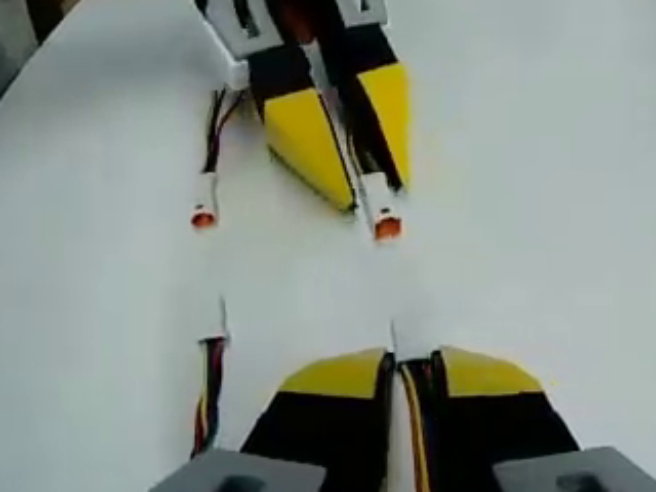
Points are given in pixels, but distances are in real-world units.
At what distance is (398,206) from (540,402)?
106 mm

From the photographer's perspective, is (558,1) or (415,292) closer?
(415,292)

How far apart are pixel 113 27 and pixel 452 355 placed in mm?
379

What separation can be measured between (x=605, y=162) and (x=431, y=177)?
9.0cm

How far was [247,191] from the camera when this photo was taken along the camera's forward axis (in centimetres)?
18.2

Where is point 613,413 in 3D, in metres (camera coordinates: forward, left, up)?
(0.108, -0.086, -0.059)

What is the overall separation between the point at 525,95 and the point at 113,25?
1.148 feet

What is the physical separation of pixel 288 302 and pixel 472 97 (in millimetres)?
151

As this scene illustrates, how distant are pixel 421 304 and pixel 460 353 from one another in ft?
0.098

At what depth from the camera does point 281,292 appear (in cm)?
15.0

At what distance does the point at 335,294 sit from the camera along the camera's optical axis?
14.8 centimetres

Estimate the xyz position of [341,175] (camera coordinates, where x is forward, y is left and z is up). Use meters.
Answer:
(0.158, -0.005, 0.026)

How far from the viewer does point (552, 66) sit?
0.233m

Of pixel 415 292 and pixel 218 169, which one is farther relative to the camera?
pixel 218 169

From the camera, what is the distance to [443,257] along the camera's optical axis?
6.04 inches

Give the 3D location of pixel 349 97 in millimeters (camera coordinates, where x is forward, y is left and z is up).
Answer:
(169, -8, 61)

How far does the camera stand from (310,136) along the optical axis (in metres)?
0.155

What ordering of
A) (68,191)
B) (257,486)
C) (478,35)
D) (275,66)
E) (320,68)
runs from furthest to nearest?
1. (478,35)
2. (320,68)
3. (68,191)
4. (275,66)
5. (257,486)

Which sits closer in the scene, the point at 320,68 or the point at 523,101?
the point at 523,101

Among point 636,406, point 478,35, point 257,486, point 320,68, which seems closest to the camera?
point 257,486

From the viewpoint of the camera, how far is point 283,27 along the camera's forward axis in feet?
0.530

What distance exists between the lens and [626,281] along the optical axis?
5.35 inches

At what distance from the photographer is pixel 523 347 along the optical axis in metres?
0.128
